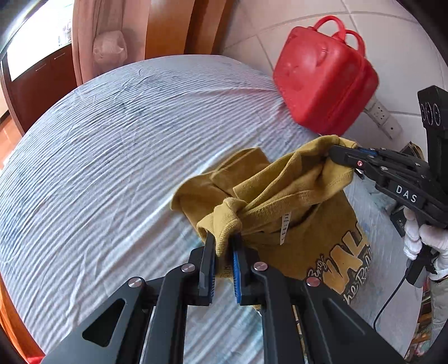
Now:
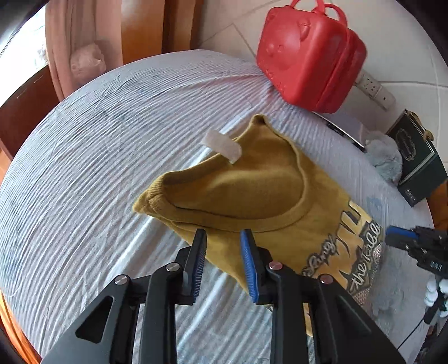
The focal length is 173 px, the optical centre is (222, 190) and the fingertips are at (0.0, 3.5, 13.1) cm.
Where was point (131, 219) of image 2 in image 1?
[137, 208]
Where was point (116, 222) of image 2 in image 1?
[123, 209]
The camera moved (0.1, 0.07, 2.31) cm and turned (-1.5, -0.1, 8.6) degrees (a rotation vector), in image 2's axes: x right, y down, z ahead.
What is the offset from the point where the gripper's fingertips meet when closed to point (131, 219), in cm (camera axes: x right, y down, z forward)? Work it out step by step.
Same point in image 1: (137, 208)
Lens distortion: too large to triangulate
Estimated depth ≈ 16.7 cm
Right of the camera ≈ -9.8 cm
Down from the camera ≈ 3.1 cm
From the fingertips = (right, down, depth) - fingertips = (-9.8, 3.1, 16.7) - (0.0, 3.5, 13.1) = (-9.8, -0.4, 3.6) cm
Between the fingers? no
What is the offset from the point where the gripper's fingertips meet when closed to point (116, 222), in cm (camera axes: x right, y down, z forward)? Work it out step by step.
Same point in image 1: (123, 209)
Lens distortion: too large to triangulate
Estimated depth ≈ 16.1 cm
Right of the camera ≈ -11.5 cm
Down from the camera ≈ 3.5 cm
From the fingertips = (right, down, depth) - fingertips = (-11.5, 3.5, 16.1) - (0.0, 3.5, 13.1) = (-11.5, 0.0, 3.0) cm
Between the fingers? no
